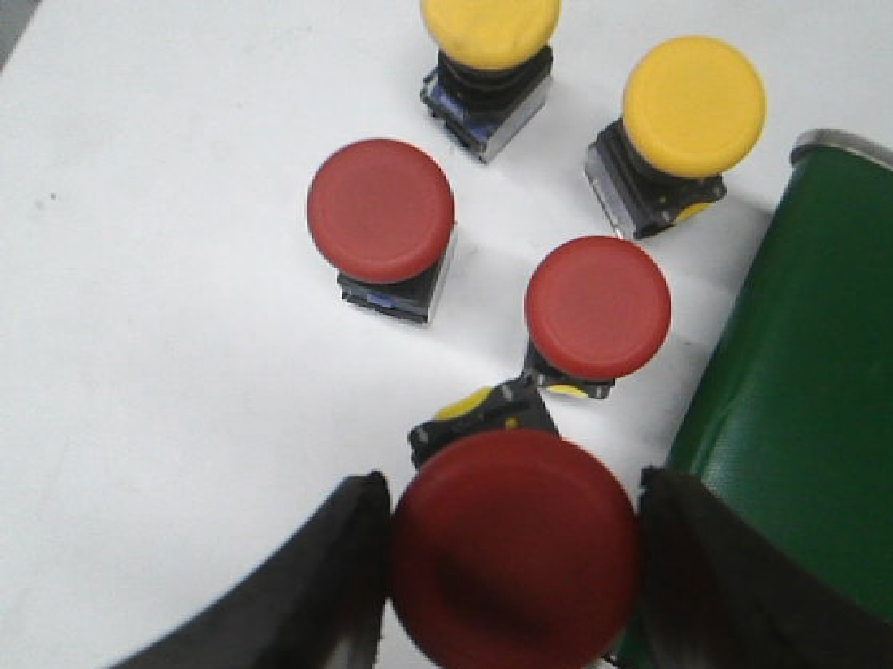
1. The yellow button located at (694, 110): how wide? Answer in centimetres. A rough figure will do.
4cm
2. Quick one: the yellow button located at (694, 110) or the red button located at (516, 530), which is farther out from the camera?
the yellow button
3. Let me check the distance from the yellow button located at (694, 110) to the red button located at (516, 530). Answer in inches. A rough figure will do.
6in
